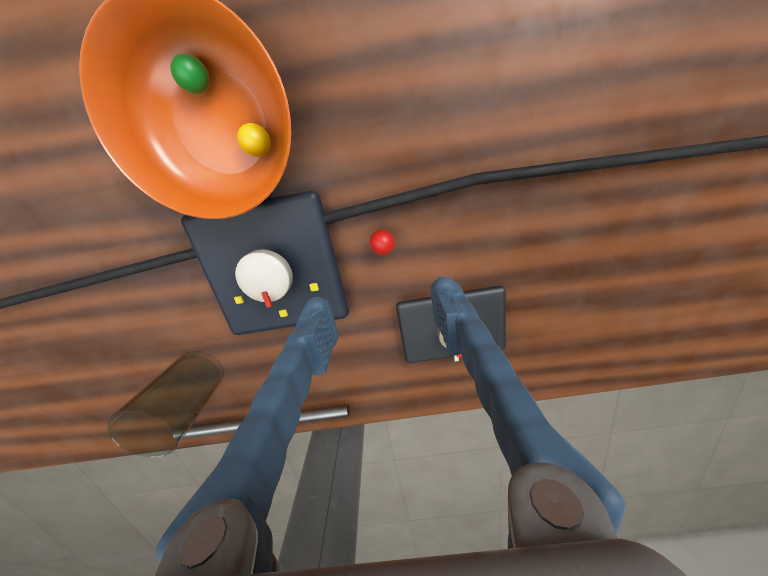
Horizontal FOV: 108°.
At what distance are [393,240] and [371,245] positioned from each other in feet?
0.083

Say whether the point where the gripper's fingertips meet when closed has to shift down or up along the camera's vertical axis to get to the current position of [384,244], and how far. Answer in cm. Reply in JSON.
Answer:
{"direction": "up", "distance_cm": 6.3}

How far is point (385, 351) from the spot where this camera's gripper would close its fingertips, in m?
0.235

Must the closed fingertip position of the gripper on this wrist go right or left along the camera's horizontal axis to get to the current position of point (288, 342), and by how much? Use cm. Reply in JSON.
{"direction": "left", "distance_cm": 4.7}

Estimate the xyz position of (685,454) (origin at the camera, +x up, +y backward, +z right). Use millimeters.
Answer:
(-952, -1599, 1724)

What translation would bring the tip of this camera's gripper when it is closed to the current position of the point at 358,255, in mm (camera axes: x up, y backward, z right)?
(55, -166, -31)

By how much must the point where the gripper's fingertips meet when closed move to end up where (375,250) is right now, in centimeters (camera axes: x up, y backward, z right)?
(5.7, -13.8, -0.9)

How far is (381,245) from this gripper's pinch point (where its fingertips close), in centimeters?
14.5

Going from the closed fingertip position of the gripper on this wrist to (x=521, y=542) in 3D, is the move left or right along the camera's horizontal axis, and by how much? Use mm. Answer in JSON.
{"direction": "right", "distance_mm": 27}

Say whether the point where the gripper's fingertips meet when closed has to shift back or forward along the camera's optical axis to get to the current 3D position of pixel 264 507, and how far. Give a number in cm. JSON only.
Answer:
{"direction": "back", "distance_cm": 9.2}

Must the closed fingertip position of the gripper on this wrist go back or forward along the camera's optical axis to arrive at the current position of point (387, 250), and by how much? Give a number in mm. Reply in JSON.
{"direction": "forward", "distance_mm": 137}

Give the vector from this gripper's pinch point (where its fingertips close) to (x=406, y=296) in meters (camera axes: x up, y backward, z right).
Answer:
(0.004, -0.188, 0.030)

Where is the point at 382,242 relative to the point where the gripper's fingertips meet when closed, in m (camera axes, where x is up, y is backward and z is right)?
(0.065, -0.131, -0.001)

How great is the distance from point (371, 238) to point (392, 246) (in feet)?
0.083

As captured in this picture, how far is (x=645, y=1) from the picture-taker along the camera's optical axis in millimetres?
250

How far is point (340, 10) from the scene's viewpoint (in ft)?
0.825

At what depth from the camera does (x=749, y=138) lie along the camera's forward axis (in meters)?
0.284

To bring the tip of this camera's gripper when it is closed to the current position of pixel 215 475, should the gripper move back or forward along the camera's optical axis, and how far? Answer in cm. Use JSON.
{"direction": "back", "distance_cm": 9.7}

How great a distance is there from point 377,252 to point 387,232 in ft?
0.082

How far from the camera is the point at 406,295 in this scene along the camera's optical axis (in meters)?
0.364
